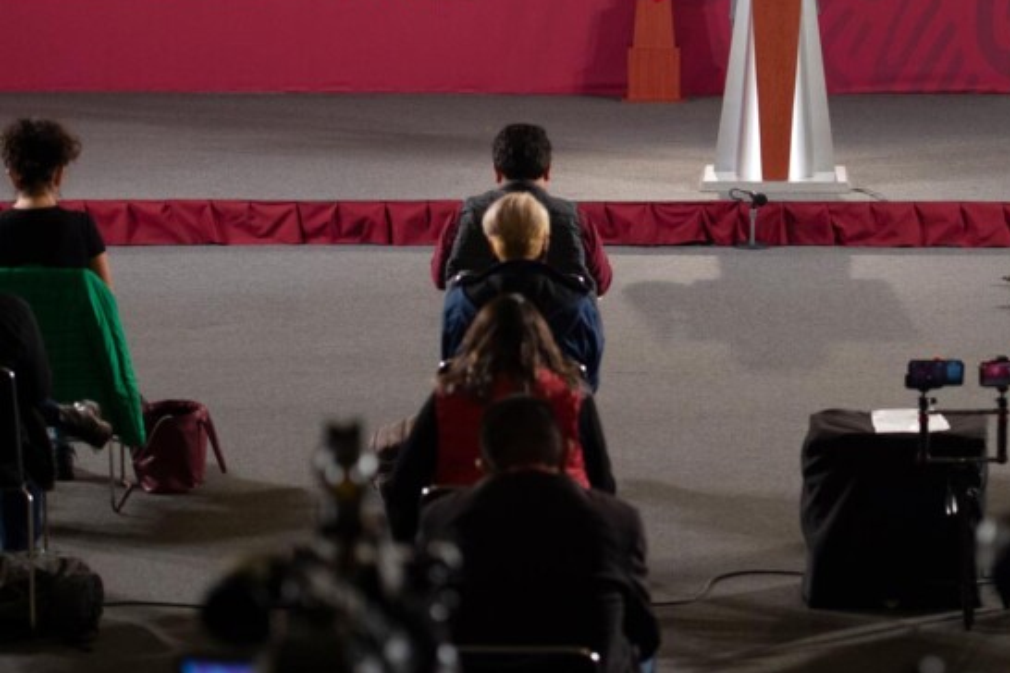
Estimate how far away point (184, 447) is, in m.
10.111
